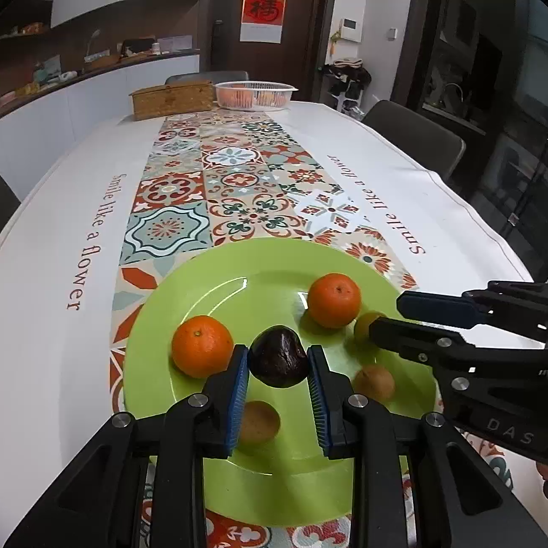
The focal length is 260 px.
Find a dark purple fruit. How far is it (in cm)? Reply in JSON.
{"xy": [279, 365], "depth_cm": 10.5}
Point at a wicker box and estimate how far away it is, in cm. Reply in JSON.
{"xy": [172, 98], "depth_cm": 57.2}
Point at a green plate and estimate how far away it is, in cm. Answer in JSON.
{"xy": [213, 295], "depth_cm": 19.7}
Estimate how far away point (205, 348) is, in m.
0.14
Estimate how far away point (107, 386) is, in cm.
14.9
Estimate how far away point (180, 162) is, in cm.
37.3
